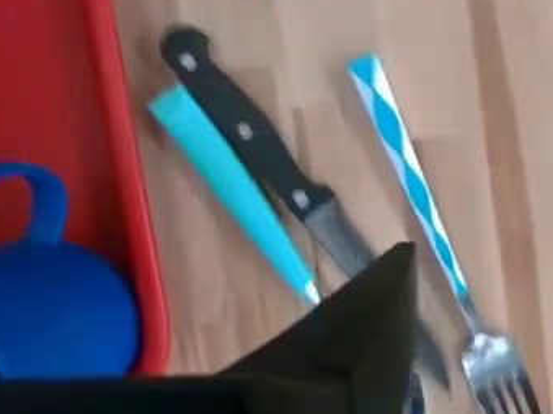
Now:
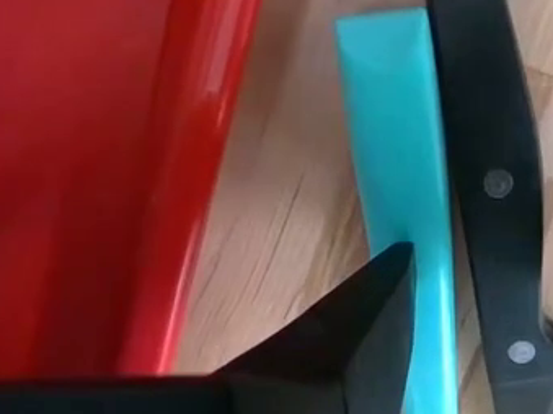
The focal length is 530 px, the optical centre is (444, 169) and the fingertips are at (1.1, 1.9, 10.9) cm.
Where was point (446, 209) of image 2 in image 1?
[236, 161]
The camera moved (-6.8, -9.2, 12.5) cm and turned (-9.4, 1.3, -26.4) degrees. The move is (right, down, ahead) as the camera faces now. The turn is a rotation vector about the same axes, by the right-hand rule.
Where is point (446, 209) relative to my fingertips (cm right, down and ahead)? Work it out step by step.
In image 1: (236, 161)
Lens distortion: small
Without the rotation = (236, 161) rotated by (9.4, -1.3, 26.4) degrees = (262, -23)
Disparity in y = -23 - 209 = -232 px
Pixels from centre = -23 - 169 = -192 px
Depth = (focal length * move down - pixels from centre * move ahead) / disparity = (530 * (-9.2) - (-192) * 12.5) / (-232) = (-4876 - (-2400)) / (-232) = -2476 / (-232) = 10.7 cm
Right of the camera = (x - centre x) * depth / focal length = (446 - 444) * 10.7 / 530 = 0.0 cm
Down from the camera = (y - centre y) * depth / focal length = (209 - 169) * 10.7 / 530 = 0.8 cm
From the fingertips = (right, down, depth) - fingertips = (0.0, 0.8, 10.7) - (1.1, 1.9, 10.9) = (-1.1, -1.1, -0.2) cm
Between the fingers? maybe
